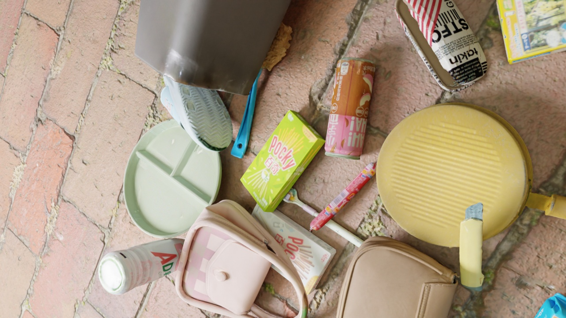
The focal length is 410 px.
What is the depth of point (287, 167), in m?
0.662
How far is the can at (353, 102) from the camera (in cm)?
61.3
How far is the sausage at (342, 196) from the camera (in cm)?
63.0
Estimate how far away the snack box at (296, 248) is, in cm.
69.0
